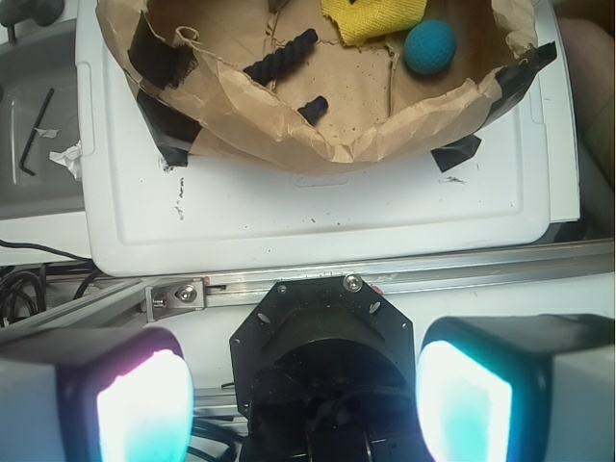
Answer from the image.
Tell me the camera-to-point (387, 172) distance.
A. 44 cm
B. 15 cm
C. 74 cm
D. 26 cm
D
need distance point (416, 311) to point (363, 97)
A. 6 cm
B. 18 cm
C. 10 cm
B
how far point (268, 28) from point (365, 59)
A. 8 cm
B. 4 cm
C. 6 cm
A
